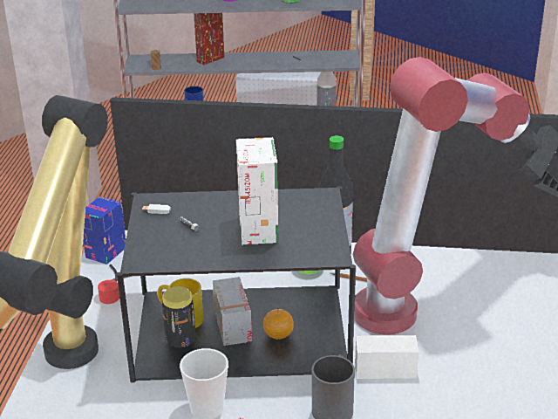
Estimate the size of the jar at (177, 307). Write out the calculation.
Actual size ≈ 12.3 cm
Endpoints: (176, 286), (181, 347)
Size in the image = √((181 − 176)² + (347 − 286)²) = 61 px
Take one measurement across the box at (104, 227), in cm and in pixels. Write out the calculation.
Actual size ≈ 14.8 cm
Endpoints: (104, 197), (104, 263)
Size in the image = 263 − 197 = 66 px
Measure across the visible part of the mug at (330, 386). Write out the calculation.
Actual size ≈ 7.3 cm
Endpoints: (312, 386), (353, 387)
Size in the image = √((353 − 312)² + (387 − 386)²) = 41 px
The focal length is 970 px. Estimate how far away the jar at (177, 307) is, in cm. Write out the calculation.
Distance = focal length × actual size ÷ size in the image = 970 × 12.3 ÷ 61 = 195.6 cm
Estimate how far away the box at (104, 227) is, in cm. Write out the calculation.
Distance = focal length × actual size ÷ size in the image = 970 × 14.8 ÷ 66 = 217.5 cm
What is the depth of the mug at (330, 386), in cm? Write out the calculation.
Distance = focal length × actual size ÷ size in the image = 970 × 7.3 ÷ 41 = 172.7 cm
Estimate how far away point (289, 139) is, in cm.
243.6
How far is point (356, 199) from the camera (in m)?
2.506
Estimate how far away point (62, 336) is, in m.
1.888
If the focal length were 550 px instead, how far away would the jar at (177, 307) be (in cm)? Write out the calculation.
Distance = focal length × actual size ÷ size in the image = 550 × 12.3 ÷ 61 = 110.9 cm
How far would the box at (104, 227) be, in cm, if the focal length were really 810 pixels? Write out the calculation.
Distance = focal length × actual size ÷ size in the image = 810 × 14.8 ÷ 66 = 181.6 cm
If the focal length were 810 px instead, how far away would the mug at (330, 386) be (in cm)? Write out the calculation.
Distance = focal length × actual size ÷ size in the image = 810 × 7.3 ÷ 41 = 144.2 cm
